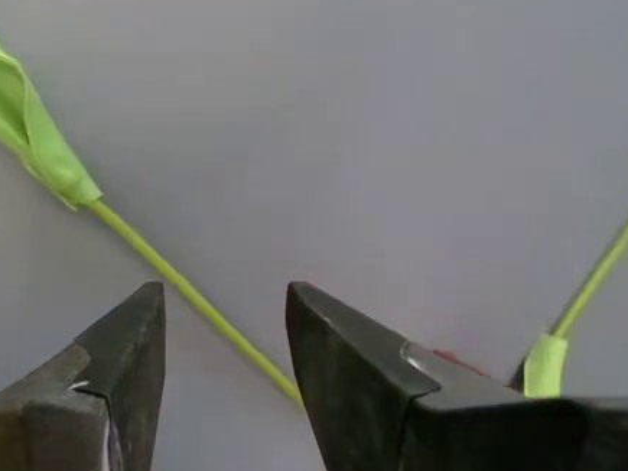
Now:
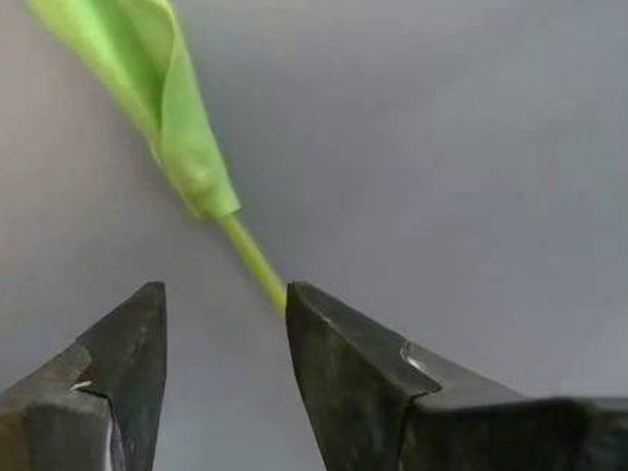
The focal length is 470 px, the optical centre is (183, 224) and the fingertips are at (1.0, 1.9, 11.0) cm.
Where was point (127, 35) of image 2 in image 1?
out of view
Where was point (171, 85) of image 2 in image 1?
[28, 114]
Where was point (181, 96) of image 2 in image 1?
[37, 120]
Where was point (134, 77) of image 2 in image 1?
[0, 112]
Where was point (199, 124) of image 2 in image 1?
[56, 138]
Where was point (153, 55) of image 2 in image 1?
[11, 98]
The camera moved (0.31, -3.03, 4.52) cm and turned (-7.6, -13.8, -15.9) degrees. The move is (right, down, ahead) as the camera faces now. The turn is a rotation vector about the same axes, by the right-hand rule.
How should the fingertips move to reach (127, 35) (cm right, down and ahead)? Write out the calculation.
In image 1: out of view, so can't triangulate
Depth by eye ≈ 10.8 cm
Right of the camera = (x − centre x) × depth ÷ focal length = (127 − 183) × 10.8 ÷ 470 = -1.3 cm
Down from the camera = (y − centre y) × depth ÷ focal length = (35 − 224) × 10.8 ÷ 470 = -4.3 cm
Offset = (right, down, depth) − fingertips = (-1.3, -4.3, 10.8) − (1.0, 1.9, 11.0) = (-2.3, -6.2, -0.2) cm
Between the fingers? no
